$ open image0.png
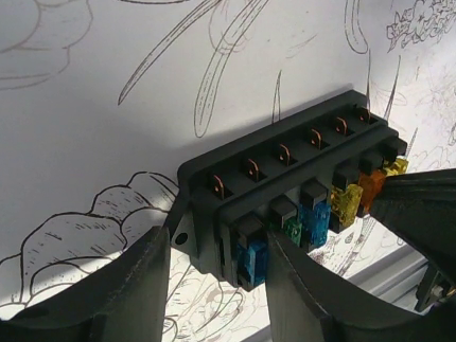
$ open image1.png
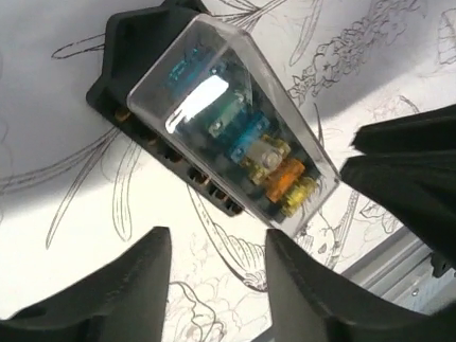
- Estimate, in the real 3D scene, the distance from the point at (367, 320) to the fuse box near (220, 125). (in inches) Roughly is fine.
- approx 3 inches
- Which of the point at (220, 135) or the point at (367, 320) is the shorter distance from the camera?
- The point at (367, 320), it seems.
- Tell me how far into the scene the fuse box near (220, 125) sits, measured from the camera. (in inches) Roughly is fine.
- 5 inches, roughly.
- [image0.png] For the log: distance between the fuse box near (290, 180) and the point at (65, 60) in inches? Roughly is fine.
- Around 3 inches, point to point.
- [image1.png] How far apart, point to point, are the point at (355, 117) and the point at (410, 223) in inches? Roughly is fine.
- approx 3 inches
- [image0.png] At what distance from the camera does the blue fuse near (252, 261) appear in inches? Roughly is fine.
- I'd estimate 5 inches.
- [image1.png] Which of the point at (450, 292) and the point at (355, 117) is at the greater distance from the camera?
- Farther: the point at (450, 292)
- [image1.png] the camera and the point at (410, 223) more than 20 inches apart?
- no
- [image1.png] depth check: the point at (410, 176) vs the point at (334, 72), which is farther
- It would be the point at (334, 72).
